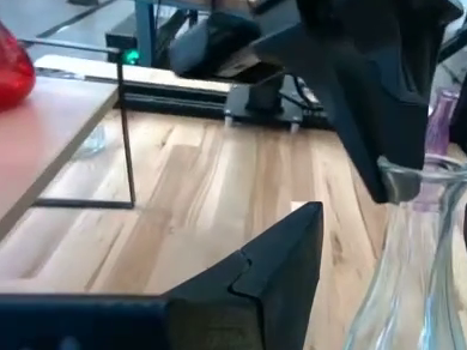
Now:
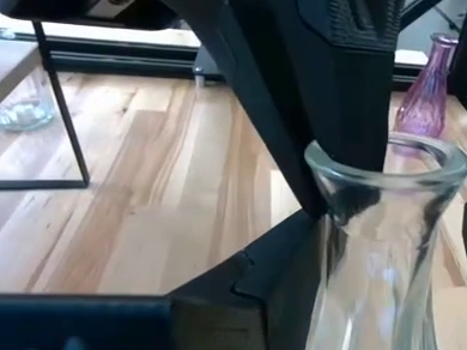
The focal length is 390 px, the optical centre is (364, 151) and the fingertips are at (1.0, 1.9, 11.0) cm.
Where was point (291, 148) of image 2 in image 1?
[368, 159]
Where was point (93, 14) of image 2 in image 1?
[220, 75]
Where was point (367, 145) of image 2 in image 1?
[414, 155]
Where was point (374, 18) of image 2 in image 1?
[417, 85]
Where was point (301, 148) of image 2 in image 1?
[374, 159]
